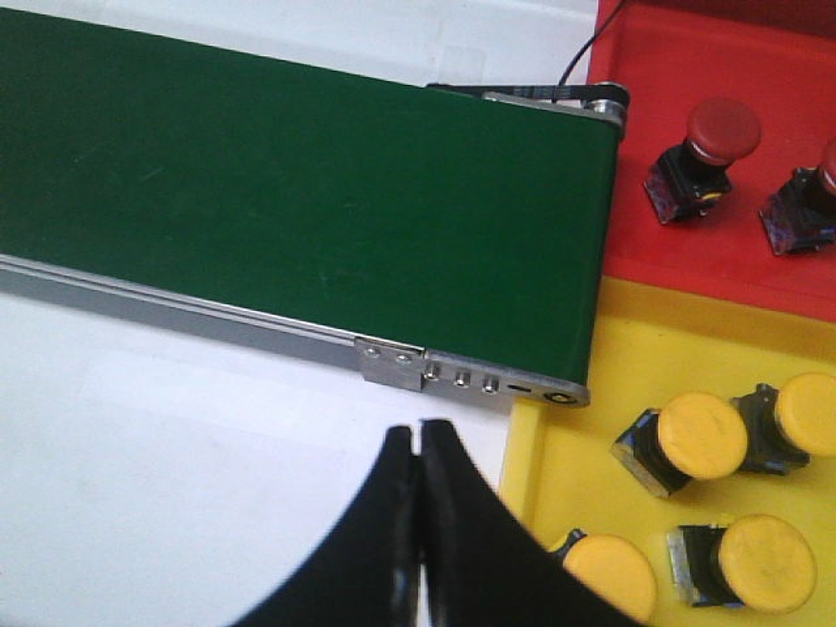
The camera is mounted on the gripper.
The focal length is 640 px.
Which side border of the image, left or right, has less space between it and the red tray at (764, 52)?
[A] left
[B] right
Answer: B
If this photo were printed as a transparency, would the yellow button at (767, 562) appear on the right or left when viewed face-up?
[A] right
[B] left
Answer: A
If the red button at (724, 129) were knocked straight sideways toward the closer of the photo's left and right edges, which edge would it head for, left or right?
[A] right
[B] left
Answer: A
